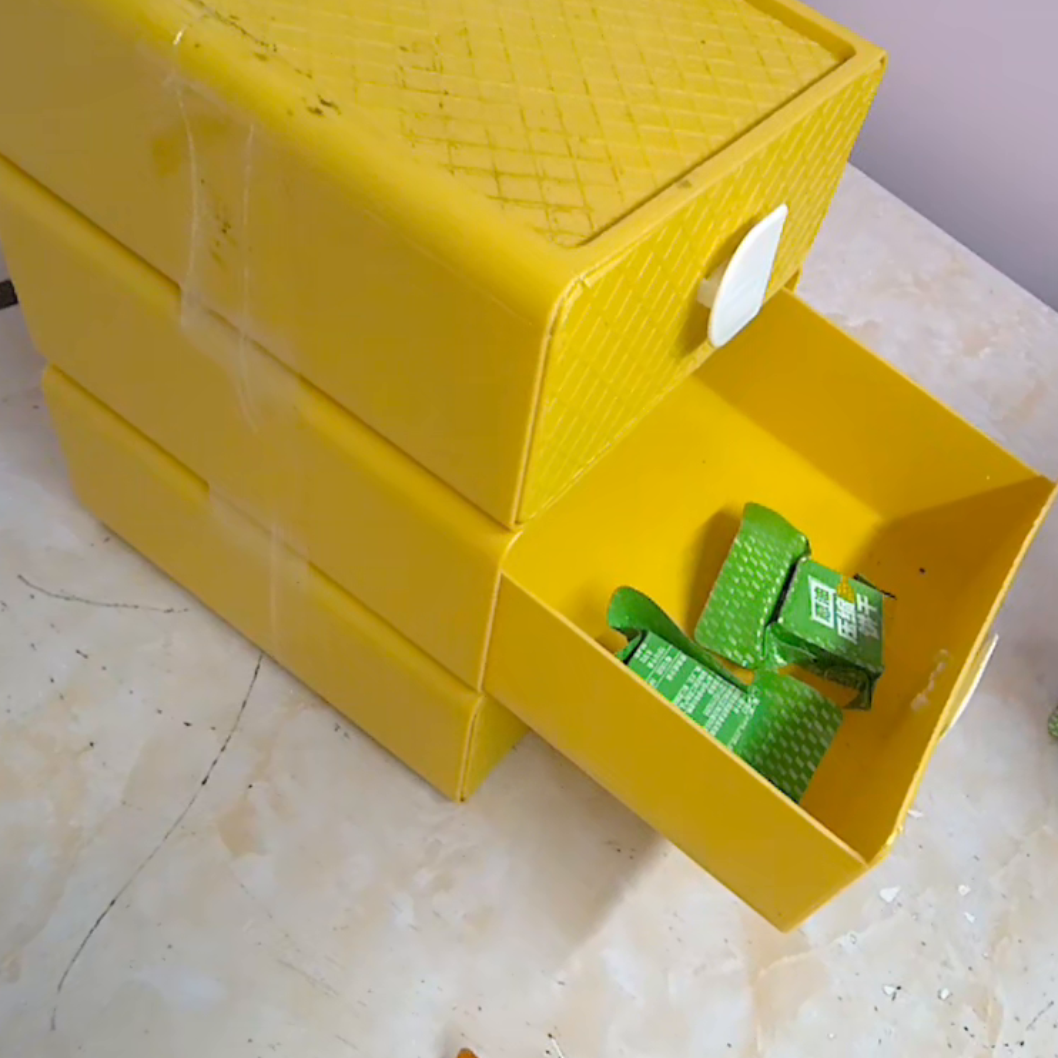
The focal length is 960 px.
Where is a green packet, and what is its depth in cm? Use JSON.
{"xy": [774, 723], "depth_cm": 31.5}
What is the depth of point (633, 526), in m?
0.359
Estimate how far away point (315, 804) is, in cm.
35.6
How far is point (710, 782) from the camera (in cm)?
26.1
